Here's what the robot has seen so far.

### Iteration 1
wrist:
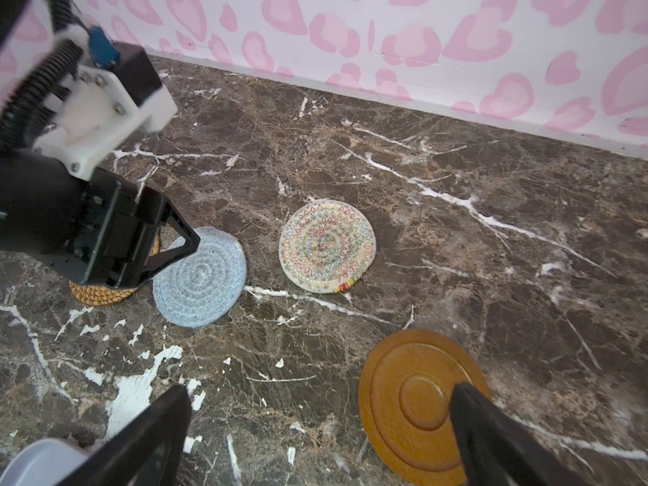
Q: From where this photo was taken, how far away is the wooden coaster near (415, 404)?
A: Estimated at 232mm.
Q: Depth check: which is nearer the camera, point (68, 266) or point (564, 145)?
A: Point (68, 266) sits closer.
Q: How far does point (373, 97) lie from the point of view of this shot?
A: 398mm.
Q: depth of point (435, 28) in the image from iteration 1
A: 331mm or so.

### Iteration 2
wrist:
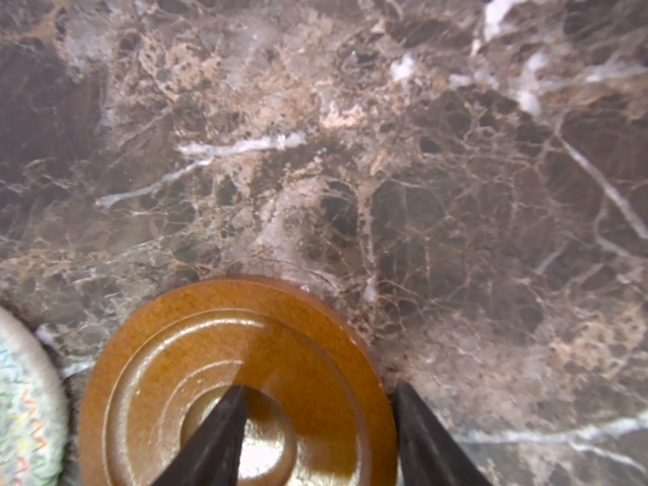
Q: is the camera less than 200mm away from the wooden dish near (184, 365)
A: Yep.
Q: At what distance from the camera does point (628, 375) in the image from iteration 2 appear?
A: Somewhere near 96mm.

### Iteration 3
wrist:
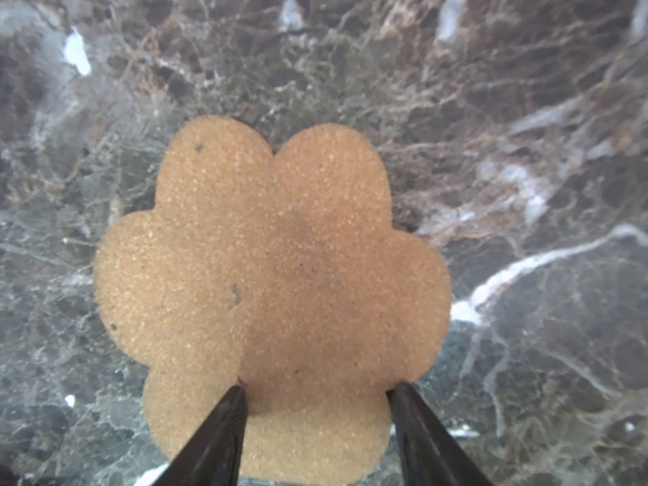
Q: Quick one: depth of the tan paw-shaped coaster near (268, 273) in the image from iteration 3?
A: Roughly 87mm.
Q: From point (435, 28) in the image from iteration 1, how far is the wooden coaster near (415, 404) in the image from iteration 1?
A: 386mm

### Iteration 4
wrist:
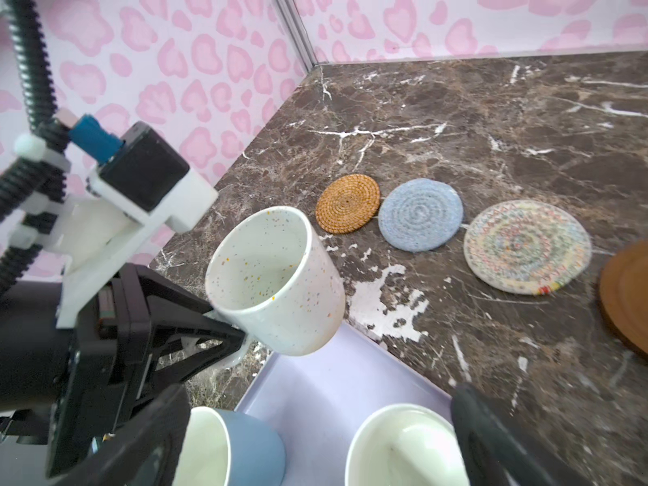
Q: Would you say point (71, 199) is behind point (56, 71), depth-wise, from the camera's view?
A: Nope.
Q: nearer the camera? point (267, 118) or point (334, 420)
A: It looks like point (334, 420) is nearer.
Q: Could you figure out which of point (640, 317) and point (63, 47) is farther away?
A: Point (63, 47) is further away.

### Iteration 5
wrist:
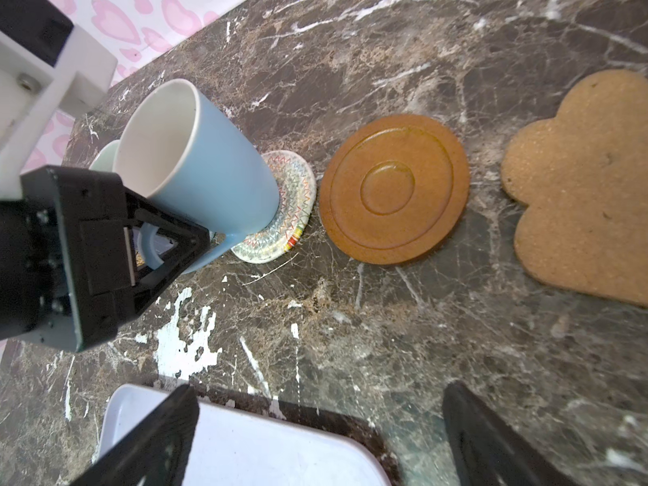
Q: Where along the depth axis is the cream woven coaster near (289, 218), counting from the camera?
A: Somewhere near 241mm.
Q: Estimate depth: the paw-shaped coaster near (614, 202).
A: The paw-shaped coaster near (614, 202) sits about 145mm away.

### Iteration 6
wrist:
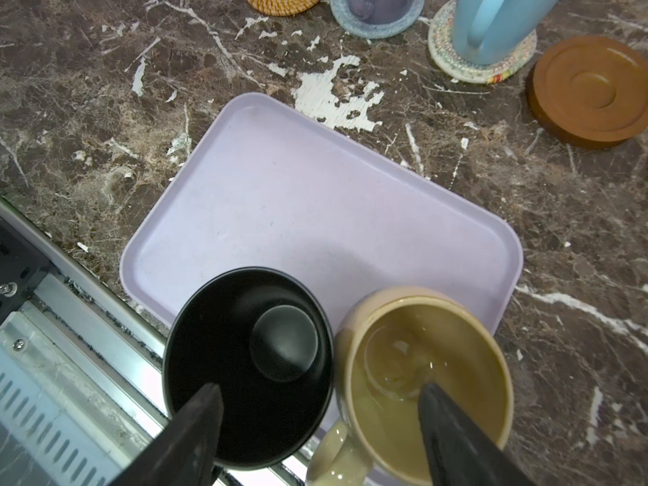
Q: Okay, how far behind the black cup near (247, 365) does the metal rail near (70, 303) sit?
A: Just about 42mm.
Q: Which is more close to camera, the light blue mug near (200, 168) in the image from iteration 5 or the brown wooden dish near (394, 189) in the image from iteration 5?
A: The light blue mug is the nearer one.
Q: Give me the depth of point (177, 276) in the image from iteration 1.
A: Looks like 298mm.
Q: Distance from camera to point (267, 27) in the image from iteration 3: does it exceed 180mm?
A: Nope.
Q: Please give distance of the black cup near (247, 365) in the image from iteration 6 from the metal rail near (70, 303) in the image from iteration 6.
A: It comes to 190mm.
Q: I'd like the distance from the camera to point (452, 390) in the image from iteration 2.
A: Around 98mm.
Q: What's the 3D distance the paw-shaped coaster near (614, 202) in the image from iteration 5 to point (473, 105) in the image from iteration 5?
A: It's about 99mm.
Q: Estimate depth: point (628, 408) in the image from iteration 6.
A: Around 214mm.
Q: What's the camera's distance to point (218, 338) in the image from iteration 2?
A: It's about 92mm away.
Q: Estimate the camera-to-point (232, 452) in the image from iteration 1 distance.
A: The depth is 234mm.
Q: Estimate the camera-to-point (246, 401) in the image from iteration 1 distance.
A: Close to 249mm.
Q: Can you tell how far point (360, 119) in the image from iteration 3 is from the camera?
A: It's 85mm away.
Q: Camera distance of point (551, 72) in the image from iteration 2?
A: Close to 94mm.
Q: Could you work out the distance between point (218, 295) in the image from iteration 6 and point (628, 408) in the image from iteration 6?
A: Close to 312mm.
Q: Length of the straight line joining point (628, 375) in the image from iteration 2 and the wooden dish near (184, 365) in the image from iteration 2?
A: Estimated: 152mm.
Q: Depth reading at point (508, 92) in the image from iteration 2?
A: Looks like 95mm.
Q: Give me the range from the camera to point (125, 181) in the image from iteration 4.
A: 123mm or so.
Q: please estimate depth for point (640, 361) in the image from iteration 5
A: 133mm or so.
